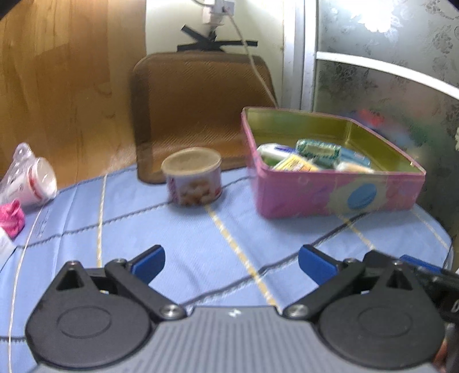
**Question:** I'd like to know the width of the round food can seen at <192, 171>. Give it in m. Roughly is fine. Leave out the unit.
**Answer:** 0.08

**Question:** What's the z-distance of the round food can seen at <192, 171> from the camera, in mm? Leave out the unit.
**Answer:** 277

